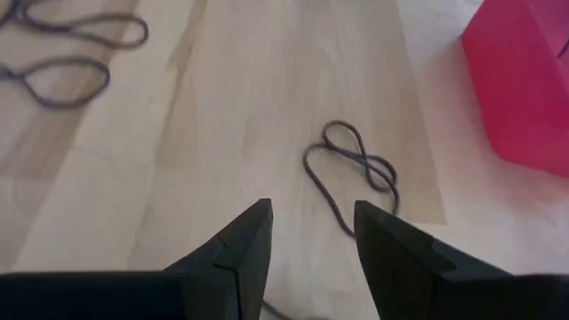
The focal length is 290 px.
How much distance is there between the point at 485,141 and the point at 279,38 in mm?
193

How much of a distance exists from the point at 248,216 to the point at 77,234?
0.106 meters

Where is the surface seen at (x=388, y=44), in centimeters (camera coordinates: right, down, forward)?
(9.8, -11.0, 27.4)

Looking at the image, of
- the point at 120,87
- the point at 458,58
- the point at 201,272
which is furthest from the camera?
the point at 458,58

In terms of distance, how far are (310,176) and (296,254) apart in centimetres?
5.0

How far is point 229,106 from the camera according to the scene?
0.652ft

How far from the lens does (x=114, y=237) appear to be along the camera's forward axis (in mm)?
144

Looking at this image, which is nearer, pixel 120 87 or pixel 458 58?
pixel 120 87

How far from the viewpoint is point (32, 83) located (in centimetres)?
17.4

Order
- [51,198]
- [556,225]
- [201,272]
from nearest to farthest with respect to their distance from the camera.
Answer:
[201,272]
[51,198]
[556,225]

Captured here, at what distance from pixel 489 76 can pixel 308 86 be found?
167 millimetres

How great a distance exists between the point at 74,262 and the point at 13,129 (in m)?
0.085

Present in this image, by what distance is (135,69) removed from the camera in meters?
0.196

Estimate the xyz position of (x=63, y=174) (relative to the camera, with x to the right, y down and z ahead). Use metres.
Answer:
(-0.117, 0.008, 0.153)

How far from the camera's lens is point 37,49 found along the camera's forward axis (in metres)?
0.186

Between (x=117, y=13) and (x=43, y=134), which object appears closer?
(x=43, y=134)

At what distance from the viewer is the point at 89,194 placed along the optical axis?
0.497ft

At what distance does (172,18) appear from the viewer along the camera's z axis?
0.226 meters

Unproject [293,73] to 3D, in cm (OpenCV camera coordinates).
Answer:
(0.7, -6.8, 22.8)

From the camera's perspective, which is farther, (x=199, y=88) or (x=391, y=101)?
(x=391, y=101)

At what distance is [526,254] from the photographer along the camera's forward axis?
195 mm

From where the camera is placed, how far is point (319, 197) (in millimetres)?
181

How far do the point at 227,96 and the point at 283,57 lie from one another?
0.204ft
